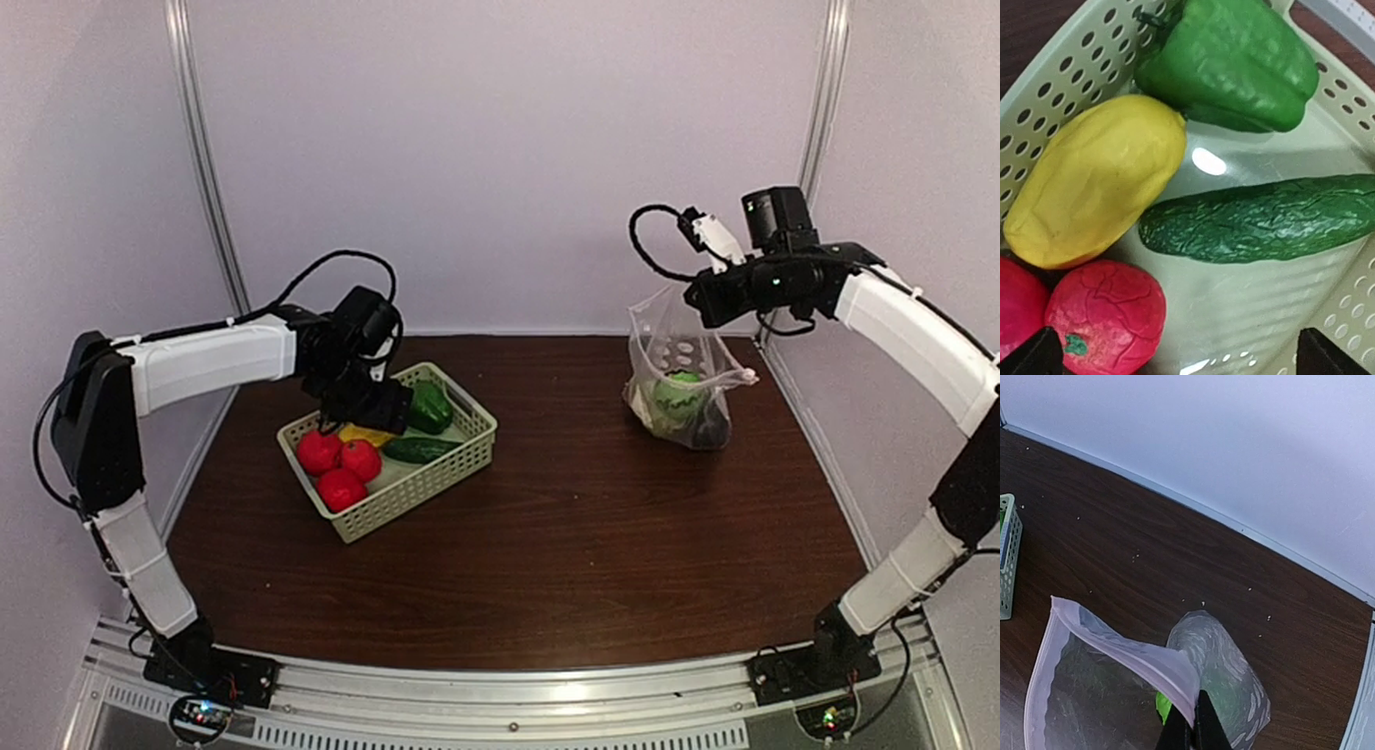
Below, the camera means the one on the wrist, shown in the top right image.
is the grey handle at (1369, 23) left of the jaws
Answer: No.
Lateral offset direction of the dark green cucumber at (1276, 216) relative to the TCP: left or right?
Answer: Right.
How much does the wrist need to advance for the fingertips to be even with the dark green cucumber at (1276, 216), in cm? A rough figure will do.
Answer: 7 centimetres.
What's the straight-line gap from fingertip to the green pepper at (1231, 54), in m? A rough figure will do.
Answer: 0.12 metres.
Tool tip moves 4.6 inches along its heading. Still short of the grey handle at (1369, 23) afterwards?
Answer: No.
